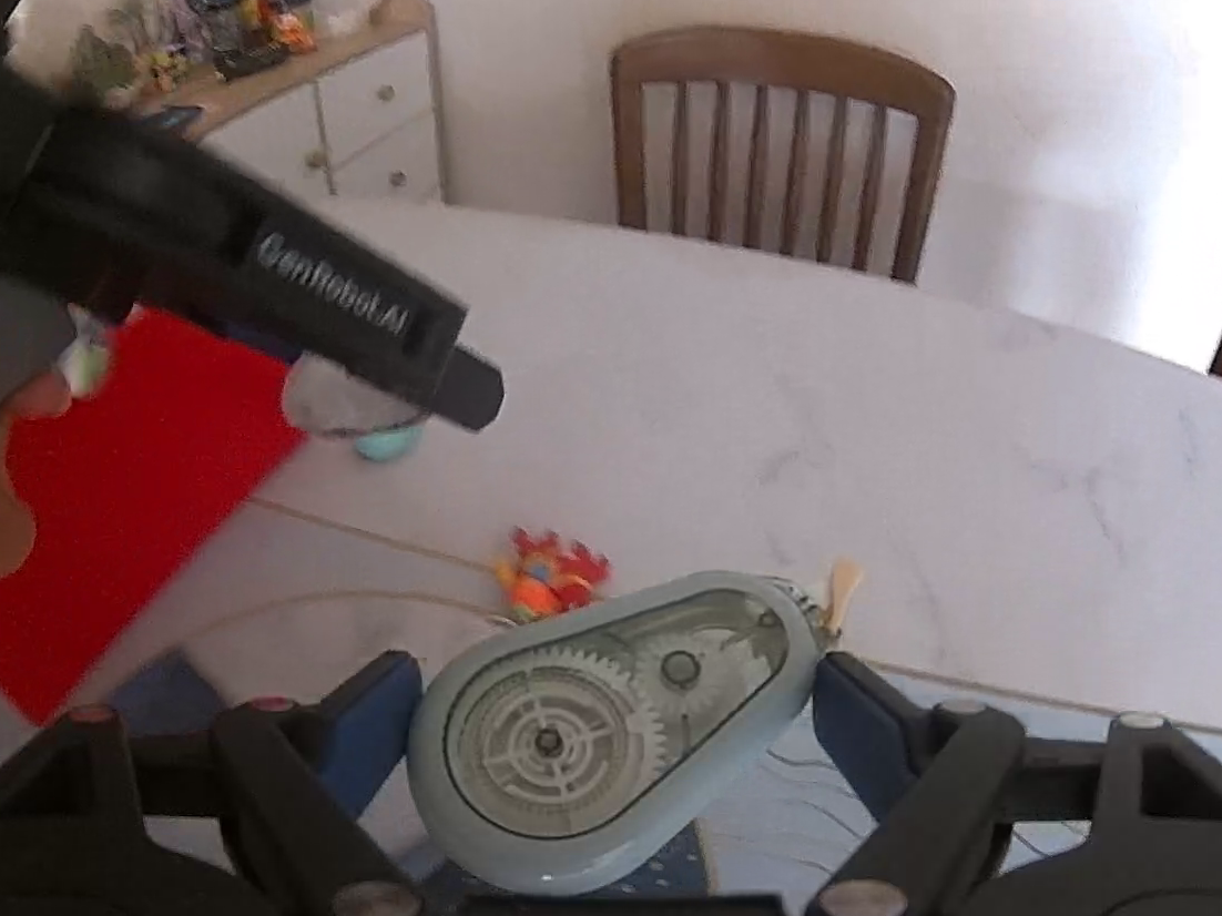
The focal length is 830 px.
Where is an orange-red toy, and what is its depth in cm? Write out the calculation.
Position in the image: (552, 578)
Endpoints: (497, 574), (610, 574)
Span in pixels = 610 - 497 = 113 px
Actual span ≈ 4.3 cm
Depth = focal length * actual span / span in pixels = 830 * 4.3 / 113 = 31.6 cm
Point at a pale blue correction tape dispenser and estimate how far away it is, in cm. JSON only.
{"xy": [608, 739], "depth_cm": 12.8}
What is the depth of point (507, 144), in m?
1.229
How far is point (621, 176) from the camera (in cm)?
108.5
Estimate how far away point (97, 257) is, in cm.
10.4
